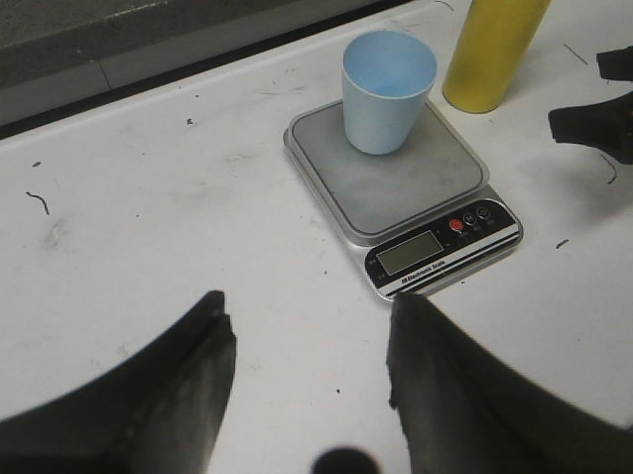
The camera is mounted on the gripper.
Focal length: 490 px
in the picture how much farther away the surface at (34,205) is than the surface at (164,404)
I need it in metres. Tell me briefly.
Answer: 0.362 m, approximately.
How far would I have to move to get from the surface at (138,181) to the surface at (303,389) in a straight line? I need it in metres. Tell me briefly.
Answer: The distance is about 0.243 m.
The surface at (138,181) or the surface at (225,364), farther from camera? Tell me briefly.
Answer: The surface at (138,181) is the more distant one.
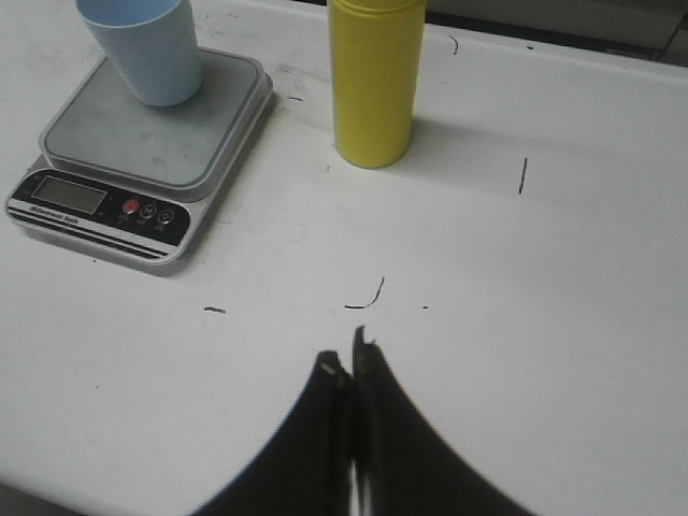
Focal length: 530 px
How far would I have to move to get from the surface at (108,461) to the surface at (112,398) in a straight line? I need it in metres. Tell me briefly.
Answer: The distance is about 0.039 m.
The surface at (366,58) or the surface at (424,501), farther from camera? Tell me briefly.
Answer: The surface at (366,58) is the more distant one.
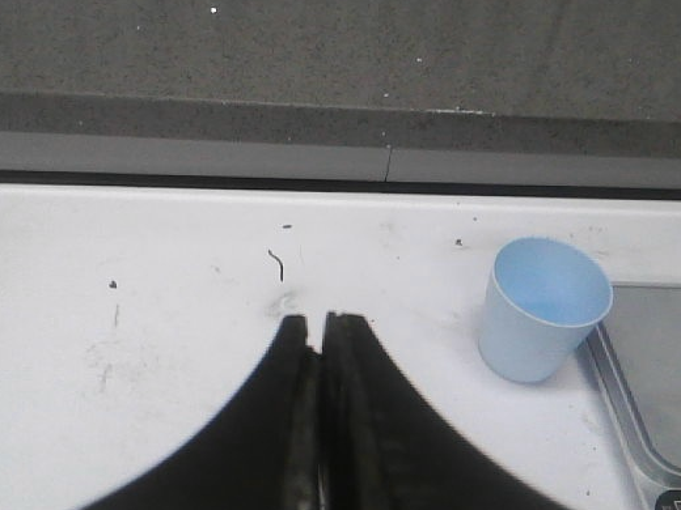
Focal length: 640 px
How far would I have to move to get from the surface at (318,220) to the surface at (375,139) in a straight line? I need it in metres. Tell me briefly.
Answer: The distance is about 0.085 m.
